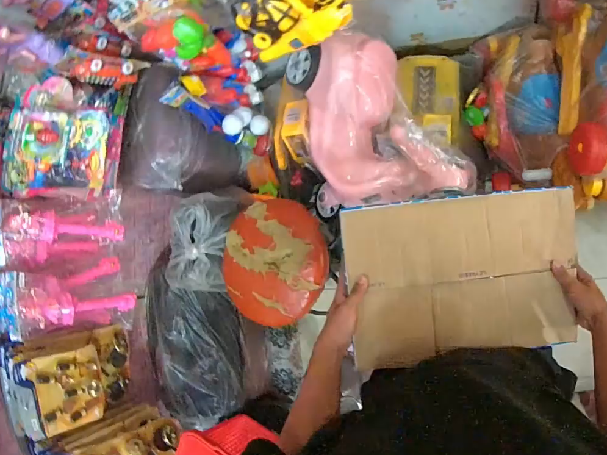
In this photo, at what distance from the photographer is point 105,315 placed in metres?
1.013

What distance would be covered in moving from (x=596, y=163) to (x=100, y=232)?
1.257m

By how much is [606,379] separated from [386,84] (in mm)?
888

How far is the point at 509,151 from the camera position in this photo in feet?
3.335

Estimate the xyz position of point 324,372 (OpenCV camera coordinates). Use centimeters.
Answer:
(2.3, 21.1, 52.3)

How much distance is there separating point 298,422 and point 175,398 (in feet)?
3.049

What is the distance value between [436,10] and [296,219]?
33.79 inches

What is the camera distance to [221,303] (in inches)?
54.61

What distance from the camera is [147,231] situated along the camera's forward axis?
1446mm

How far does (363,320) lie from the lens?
581 millimetres

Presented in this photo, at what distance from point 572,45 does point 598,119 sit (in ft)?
0.953

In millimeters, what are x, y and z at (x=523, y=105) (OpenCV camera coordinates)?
(635, -383, 941)

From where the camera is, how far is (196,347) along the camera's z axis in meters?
1.271

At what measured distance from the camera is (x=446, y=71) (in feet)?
3.357

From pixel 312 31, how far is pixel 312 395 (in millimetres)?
572

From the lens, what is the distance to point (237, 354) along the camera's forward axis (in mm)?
1380

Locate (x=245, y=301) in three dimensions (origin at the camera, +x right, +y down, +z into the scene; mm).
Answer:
(-171, 204, 1049)

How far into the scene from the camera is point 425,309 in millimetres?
549
